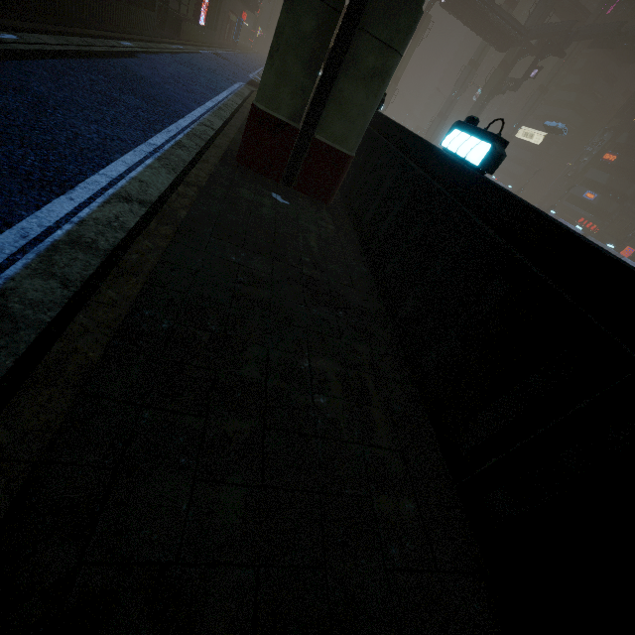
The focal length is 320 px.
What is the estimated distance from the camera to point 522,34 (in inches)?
1720

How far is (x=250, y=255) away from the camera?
13.3 ft

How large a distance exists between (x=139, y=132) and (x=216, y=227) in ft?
9.57

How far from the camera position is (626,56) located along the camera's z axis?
174 ft

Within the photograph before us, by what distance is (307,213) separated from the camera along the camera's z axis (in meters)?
6.14

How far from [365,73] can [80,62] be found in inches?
248

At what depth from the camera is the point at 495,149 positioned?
3678mm

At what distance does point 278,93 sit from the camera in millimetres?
5781

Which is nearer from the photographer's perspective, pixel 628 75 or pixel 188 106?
pixel 188 106

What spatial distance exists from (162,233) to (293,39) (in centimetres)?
435

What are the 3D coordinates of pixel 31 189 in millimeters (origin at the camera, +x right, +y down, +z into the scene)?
(-2844, -1277, 3154)

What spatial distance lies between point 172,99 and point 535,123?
91.5 m

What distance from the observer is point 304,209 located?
246 inches

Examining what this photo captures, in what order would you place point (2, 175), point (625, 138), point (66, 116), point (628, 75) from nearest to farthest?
point (2, 175) < point (66, 116) < point (625, 138) < point (628, 75)

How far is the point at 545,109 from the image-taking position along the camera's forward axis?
70.4 metres

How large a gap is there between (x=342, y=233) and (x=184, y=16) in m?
22.7

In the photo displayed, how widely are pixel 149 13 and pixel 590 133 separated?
88031 mm

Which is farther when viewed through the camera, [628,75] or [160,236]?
[628,75]

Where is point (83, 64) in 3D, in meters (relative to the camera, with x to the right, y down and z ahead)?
(-5.07, -5.48, 6.89)

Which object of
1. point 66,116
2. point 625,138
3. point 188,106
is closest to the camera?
point 66,116

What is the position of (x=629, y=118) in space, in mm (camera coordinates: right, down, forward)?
(52550, -33502, 53469)

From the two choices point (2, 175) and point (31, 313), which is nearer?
point (31, 313)

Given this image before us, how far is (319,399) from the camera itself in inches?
109
